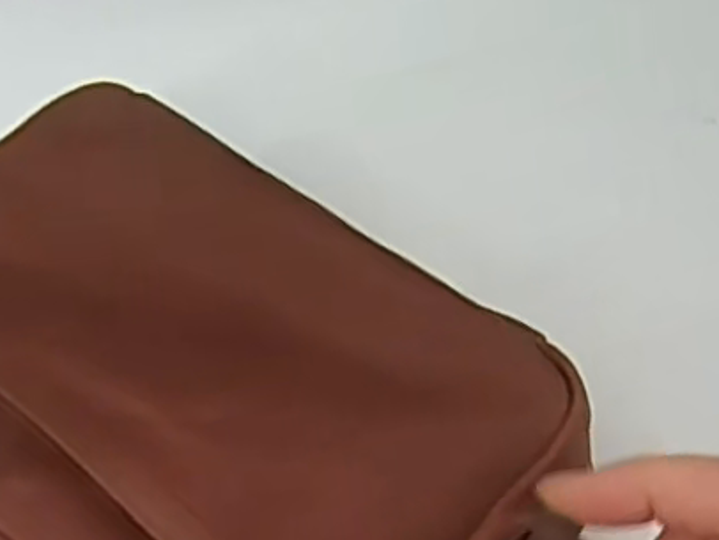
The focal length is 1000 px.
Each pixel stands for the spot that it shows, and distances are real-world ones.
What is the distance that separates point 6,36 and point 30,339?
23.6cm

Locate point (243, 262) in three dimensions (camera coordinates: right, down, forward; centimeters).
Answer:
(-2.8, -0.2, 25.4)

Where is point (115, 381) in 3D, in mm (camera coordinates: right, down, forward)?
(-53, 25, 229)

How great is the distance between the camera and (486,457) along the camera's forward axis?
22.2 centimetres

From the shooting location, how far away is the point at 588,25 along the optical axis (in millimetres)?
391

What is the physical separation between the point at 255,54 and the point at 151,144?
134 mm

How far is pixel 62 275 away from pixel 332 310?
6.8 centimetres

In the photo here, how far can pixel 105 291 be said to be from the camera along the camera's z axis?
0.825 feet

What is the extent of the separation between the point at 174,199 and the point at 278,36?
166 mm

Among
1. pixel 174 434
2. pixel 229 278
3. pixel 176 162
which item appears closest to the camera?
pixel 174 434

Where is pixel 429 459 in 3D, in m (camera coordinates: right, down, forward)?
(0.016, 0.042, 0.221)

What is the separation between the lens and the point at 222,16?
0.430 meters

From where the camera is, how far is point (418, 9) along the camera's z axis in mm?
416

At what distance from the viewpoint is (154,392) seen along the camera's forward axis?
8.94 inches

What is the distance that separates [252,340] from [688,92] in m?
0.211

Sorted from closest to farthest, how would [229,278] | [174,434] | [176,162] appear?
[174,434]
[229,278]
[176,162]

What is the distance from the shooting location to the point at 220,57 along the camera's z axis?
417mm

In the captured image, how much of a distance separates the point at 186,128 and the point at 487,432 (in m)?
0.131

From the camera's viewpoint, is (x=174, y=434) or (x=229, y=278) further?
(x=229, y=278)

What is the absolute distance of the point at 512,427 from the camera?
225 millimetres

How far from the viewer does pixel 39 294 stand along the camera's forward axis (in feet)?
0.832

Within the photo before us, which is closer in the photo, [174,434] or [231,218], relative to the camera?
[174,434]
